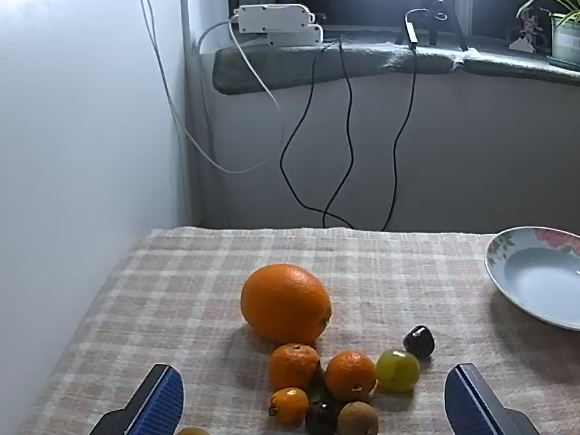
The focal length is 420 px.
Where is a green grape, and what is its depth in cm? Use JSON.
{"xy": [397, 369], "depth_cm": 29.1}
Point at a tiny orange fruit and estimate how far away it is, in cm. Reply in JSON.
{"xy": [289, 405], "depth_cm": 27.1}
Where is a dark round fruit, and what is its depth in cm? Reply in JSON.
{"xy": [321, 419], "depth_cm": 26.3}
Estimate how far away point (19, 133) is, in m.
0.28
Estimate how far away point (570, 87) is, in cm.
63.3
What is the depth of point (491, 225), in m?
0.80
